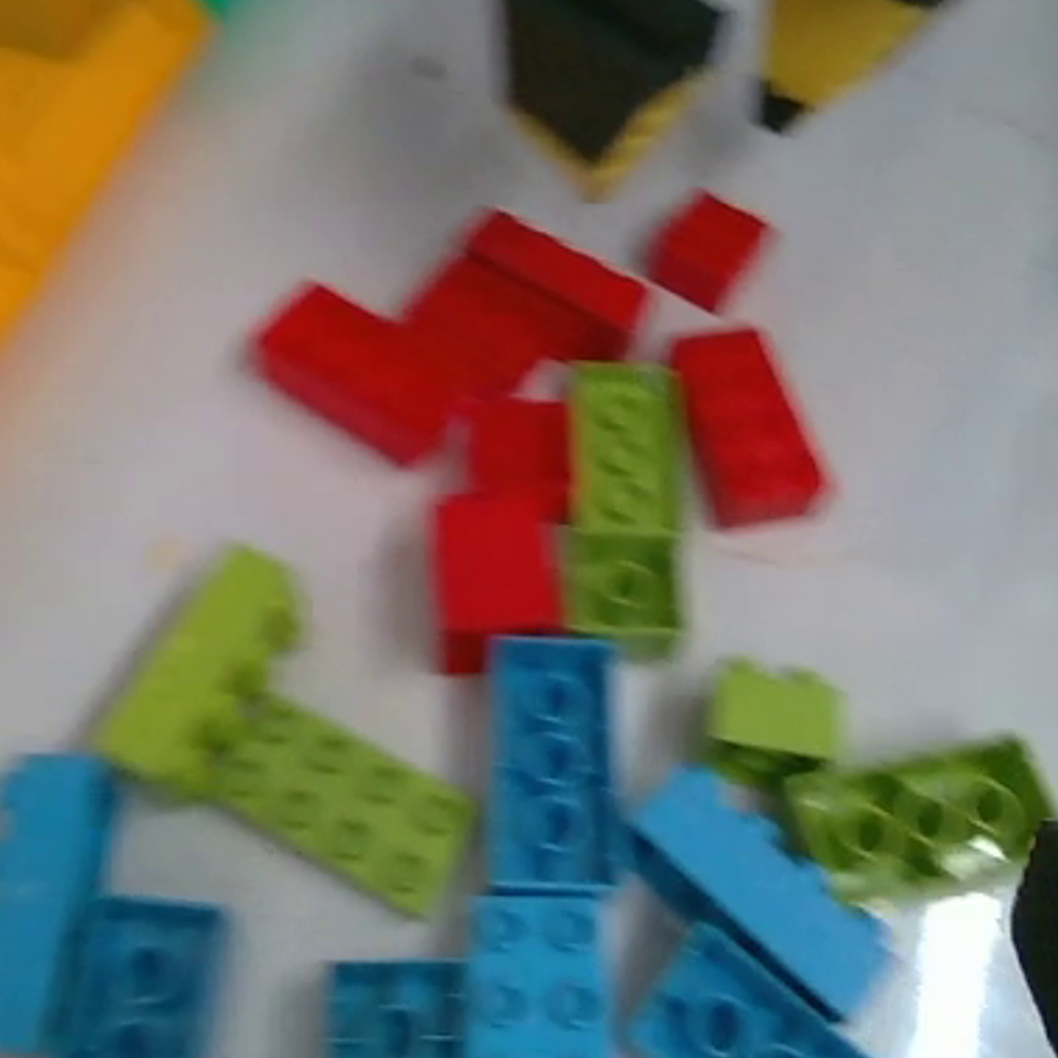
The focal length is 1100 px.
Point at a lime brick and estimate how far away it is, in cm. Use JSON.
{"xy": [364, 813], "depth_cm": 27.8}
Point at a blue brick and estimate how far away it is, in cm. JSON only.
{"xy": [40, 869], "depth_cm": 24.8}
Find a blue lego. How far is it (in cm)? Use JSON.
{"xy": [716, 863], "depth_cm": 25.3}
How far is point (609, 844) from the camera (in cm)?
26.4
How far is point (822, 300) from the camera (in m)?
0.387
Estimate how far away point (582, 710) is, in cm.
28.2
